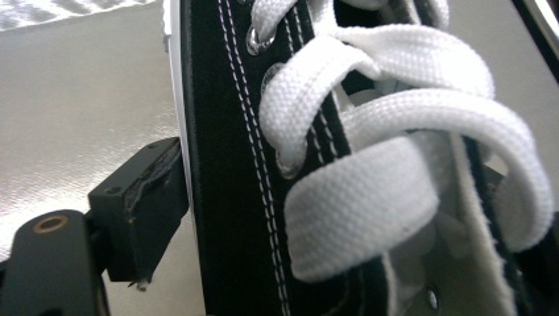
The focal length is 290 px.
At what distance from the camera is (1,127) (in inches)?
7.40
